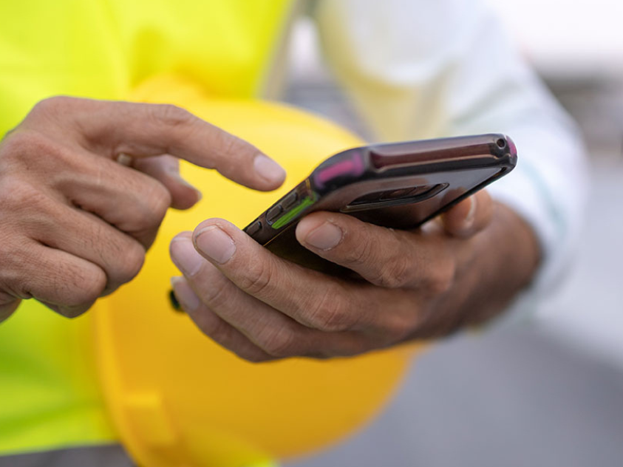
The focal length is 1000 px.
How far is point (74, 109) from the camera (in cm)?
42.3
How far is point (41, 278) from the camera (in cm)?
41.1
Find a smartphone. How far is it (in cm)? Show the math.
Location: (386, 188)
Edges: (245, 231), (513, 147)
Size in the image = sqrt((513 - 245)^2 + (231 - 147)^2) = 281 px
True size ≈ 10.8 cm
Depth = focal length * true size / size in the image = 1000 * 10.8 / 281 = 38.4 cm
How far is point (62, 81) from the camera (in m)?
0.497
